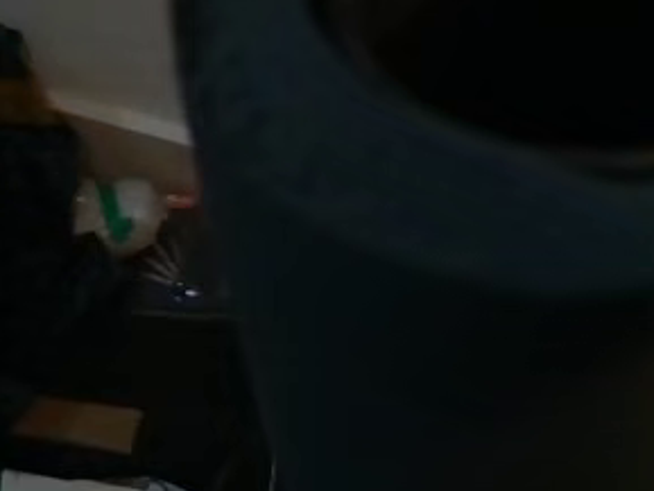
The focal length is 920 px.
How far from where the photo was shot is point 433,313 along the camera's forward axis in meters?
0.04

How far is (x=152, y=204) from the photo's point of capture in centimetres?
88.2

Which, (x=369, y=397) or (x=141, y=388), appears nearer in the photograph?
(x=369, y=397)

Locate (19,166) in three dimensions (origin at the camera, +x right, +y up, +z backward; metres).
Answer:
(-0.274, 0.071, -0.816)

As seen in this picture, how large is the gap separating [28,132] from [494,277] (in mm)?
851

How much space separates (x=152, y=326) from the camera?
0.87 meters

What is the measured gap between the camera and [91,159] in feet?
2.98

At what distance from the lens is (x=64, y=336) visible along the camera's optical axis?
831 mm

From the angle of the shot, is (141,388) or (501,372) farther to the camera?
(141,388)

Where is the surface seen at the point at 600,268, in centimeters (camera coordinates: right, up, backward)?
(1.0, -0.1, -3.4)

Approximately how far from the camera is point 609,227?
3.5 centimetres

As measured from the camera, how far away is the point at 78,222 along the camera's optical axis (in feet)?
2.77

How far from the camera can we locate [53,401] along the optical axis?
31.94 inches

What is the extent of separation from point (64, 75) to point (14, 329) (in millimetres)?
239

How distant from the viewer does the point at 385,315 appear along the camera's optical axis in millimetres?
37

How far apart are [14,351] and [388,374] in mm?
816

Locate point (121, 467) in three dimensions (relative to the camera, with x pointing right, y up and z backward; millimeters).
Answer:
(-177, -191, -803)
